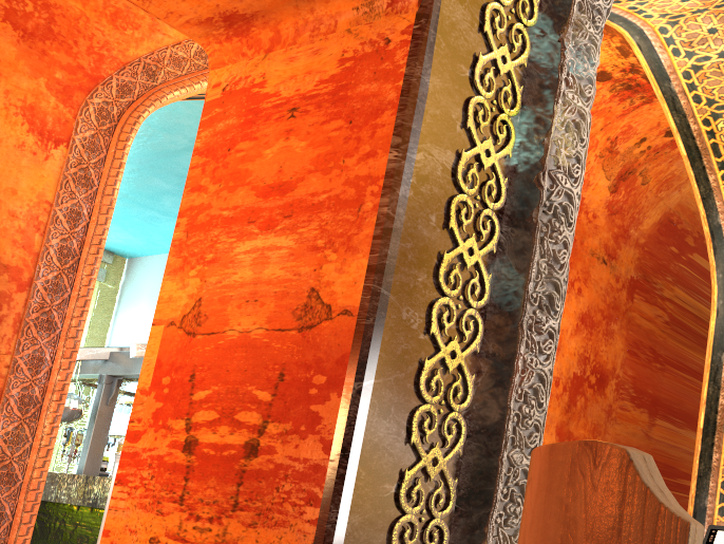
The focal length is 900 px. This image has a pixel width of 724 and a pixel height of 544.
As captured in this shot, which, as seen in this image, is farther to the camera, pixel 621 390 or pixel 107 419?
pixel 107 419

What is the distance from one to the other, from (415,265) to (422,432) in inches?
20.1

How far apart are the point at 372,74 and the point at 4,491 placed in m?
3.35

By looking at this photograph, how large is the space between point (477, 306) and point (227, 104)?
1261mm

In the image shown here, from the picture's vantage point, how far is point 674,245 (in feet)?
32.9

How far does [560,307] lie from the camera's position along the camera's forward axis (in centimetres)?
313

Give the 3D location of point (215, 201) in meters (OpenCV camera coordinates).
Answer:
(-0.49, -0.24, 3.46)

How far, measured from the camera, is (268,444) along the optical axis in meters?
2.82

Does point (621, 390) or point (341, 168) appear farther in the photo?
point (621, 390)

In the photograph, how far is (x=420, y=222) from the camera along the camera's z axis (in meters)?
2.84

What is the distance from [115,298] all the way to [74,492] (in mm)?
4616

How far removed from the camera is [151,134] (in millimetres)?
9635

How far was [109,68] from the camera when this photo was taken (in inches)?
231

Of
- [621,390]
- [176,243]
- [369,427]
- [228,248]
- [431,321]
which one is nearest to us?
[369,427]

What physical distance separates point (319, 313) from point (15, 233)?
3067mm

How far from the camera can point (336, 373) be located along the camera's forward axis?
2.71 metres

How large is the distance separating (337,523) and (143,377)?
116 centimetres

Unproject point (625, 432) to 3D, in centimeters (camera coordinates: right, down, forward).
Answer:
(280, 171, 937)

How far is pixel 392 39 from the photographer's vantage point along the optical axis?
3020 millimetres

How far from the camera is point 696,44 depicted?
18.7ft

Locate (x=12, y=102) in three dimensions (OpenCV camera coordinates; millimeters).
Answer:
(-1754, -840, 5494)

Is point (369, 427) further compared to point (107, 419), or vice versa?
point (107, 419)

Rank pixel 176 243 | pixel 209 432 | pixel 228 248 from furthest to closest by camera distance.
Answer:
pixel 176 243 → pixel 228 248 → pixel 209 432
